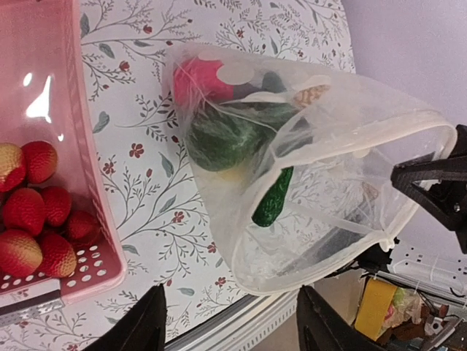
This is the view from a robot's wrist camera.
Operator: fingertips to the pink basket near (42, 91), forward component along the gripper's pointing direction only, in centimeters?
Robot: roughly 13.7 cm
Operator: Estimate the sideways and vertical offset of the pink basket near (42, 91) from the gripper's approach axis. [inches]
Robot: left by 7.2 in, up by 3.1 in
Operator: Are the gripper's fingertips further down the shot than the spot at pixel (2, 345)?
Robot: no
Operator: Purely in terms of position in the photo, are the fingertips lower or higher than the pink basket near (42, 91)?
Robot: lower
